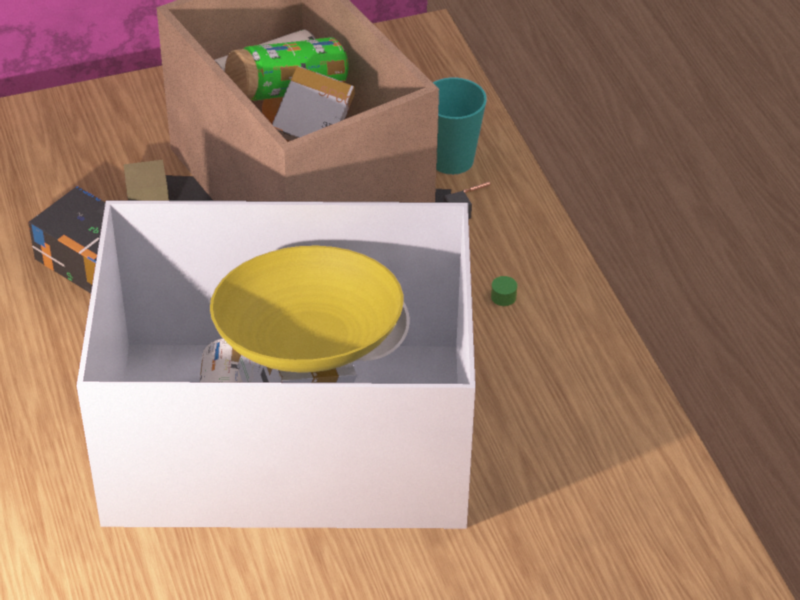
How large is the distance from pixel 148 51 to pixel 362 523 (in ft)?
3.012

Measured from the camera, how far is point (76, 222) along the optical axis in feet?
7.113

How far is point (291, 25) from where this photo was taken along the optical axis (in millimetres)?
2322

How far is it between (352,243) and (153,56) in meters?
0.712

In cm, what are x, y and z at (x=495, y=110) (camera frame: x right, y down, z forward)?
(12.4, -24.5, 241.7)

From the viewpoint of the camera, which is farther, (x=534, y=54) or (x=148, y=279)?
(x=534, y=54)

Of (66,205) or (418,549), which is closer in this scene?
(418,549)

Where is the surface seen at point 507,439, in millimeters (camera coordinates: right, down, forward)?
(117, 152, 2030)

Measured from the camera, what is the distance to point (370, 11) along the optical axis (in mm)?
2664

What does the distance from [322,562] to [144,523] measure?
19.1 cm

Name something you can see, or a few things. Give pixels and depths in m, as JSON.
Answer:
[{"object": "block", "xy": [146, 181], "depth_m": 2.240}, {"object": "bowl", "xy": [306, 307], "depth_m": 1.959}]

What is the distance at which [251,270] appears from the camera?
1958 millimetres

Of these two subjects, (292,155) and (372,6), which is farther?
(372,6)

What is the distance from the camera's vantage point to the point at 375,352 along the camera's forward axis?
1.948 m

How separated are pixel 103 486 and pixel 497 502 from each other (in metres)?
0.411

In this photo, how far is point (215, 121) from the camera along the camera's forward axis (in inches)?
85.57

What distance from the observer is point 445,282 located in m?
2.047

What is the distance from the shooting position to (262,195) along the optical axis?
2.133 m
